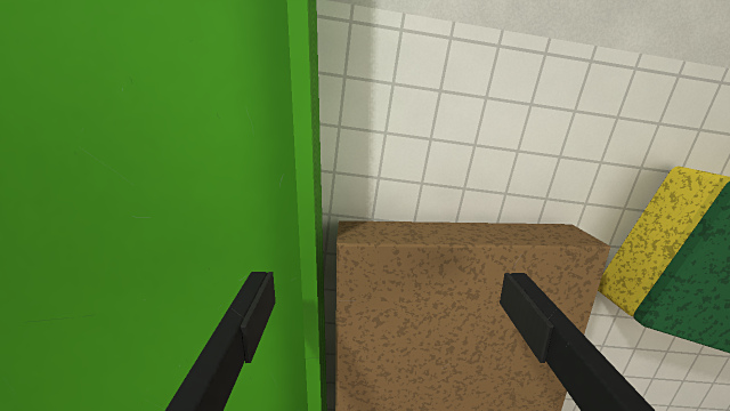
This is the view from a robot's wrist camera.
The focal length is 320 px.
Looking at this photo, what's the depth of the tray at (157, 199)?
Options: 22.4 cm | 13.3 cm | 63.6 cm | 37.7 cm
13.3 cm
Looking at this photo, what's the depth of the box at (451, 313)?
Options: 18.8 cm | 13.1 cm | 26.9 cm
13.1 cm
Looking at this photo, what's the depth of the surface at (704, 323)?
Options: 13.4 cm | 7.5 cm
13.4 cm
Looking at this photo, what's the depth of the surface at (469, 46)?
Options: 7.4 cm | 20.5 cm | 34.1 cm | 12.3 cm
12.3 cm
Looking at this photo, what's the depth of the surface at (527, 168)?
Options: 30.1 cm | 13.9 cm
13.9 cm
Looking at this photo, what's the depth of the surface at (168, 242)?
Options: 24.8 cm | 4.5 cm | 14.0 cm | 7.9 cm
14.0 cm
